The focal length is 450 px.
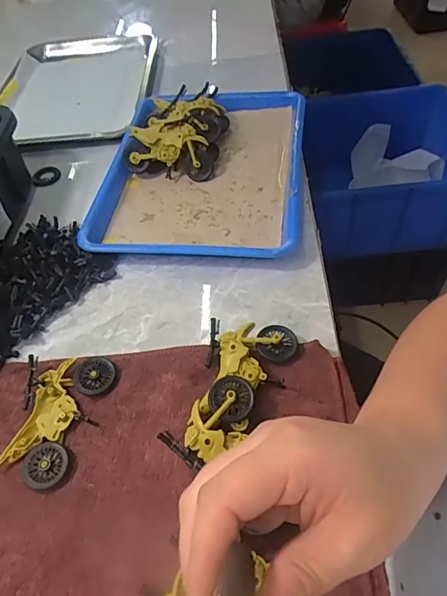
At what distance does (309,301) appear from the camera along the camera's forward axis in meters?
0.46

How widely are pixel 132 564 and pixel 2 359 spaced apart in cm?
23.8

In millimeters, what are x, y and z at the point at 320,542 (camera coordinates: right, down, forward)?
(36, 92, 169)

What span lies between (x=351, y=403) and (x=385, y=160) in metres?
1.11

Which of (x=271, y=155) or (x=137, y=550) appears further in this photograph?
(x=271, y=155)

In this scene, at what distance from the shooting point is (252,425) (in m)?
0.37

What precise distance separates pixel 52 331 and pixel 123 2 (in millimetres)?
1038

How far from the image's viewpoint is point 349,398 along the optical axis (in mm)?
379

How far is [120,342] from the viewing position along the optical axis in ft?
1.48

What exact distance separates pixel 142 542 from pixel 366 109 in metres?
1.25

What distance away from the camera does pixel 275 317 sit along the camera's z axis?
1.484ft

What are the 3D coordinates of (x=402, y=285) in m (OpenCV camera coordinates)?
(0.538, -0.038, 1.350)

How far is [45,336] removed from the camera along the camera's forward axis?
1.524 feet

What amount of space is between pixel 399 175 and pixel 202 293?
3.420ft

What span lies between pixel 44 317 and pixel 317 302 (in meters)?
0.29

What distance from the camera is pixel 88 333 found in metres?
0.46

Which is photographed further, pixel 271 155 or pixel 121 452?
pixel 271 155

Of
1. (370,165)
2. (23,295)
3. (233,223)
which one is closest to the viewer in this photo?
(23,295)

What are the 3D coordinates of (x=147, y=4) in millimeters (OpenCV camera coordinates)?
(-173, -666, 1020)

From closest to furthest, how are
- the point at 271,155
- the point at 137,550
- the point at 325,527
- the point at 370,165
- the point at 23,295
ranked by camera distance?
1. the point at 325,527
2. the point at 137,550
3. the point at 23,295
4. the point at 271,155
5. the point at 370,165

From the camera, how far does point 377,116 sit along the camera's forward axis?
1.26m

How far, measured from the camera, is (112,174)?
581 millimetres

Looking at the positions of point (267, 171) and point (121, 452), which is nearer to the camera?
point (121, 452)
